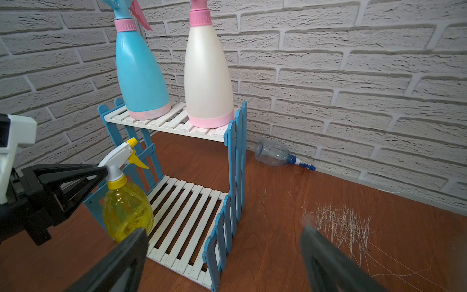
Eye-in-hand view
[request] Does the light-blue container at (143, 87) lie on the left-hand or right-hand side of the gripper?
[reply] left
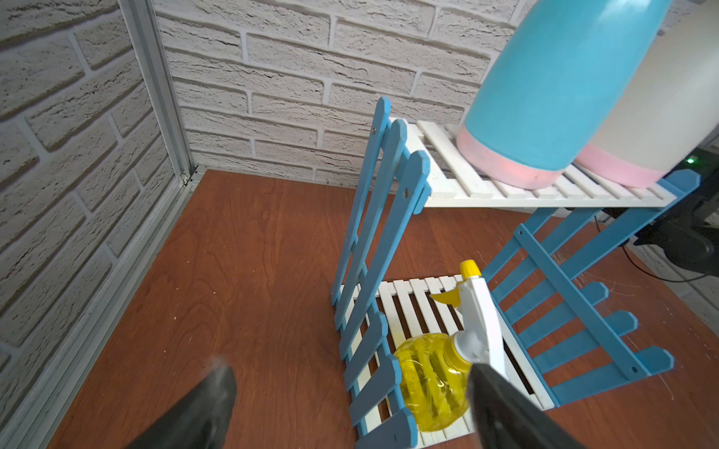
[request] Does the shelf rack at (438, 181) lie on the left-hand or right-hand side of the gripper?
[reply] right
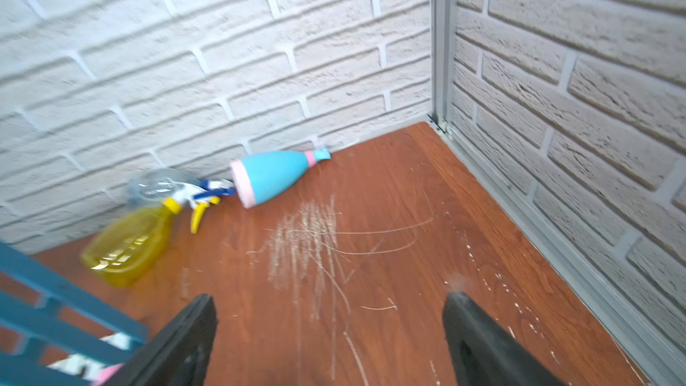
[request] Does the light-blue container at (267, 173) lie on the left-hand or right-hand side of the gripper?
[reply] left
